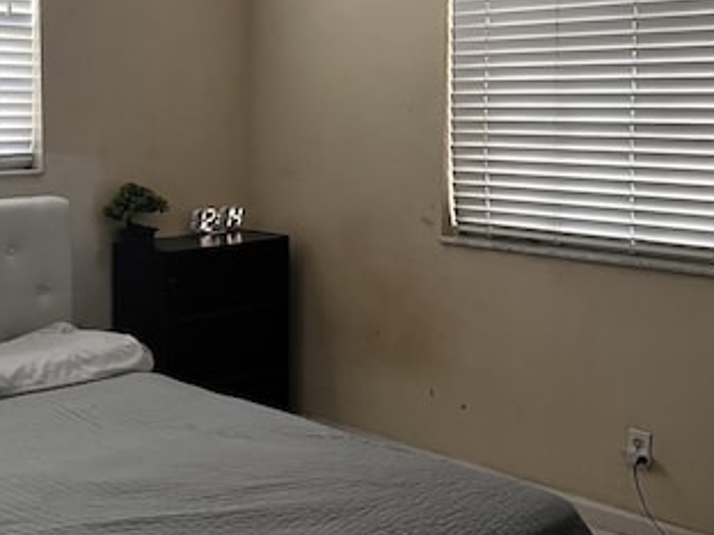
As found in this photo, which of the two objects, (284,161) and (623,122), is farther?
(284,161)

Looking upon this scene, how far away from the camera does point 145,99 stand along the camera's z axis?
406 cm

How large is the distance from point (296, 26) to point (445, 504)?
2.47 metres

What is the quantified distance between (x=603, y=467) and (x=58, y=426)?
1.81m

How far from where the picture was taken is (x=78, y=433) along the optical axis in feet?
9.18

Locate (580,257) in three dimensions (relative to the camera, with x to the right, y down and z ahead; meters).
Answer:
(0.73, -0.04, 3.60)

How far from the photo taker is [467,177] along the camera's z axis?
3.88 m

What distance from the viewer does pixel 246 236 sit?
4281 mm

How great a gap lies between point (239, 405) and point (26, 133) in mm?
1406

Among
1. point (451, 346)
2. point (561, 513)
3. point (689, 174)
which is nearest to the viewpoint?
point (561, 513)

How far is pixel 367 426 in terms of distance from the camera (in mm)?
4275

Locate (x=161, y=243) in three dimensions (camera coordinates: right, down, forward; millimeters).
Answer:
(-758, -92, 4049)

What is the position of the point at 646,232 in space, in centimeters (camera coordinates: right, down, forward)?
(91, -12, 348)

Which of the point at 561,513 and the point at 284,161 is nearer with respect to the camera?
the point at 561,513

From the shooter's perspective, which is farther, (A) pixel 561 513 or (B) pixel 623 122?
(B) pixel 623 122

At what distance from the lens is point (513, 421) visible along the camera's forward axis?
384cm

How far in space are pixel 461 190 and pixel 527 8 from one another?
0.69m

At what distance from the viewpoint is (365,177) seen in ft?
13.6

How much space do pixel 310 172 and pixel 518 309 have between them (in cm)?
107

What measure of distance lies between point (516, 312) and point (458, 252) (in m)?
0.30

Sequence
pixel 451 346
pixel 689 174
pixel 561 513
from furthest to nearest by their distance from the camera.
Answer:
pixel 451 346
pixel 689 174
pixel 561 513

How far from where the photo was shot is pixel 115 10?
12.8 feet

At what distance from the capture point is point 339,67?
4.15 metres
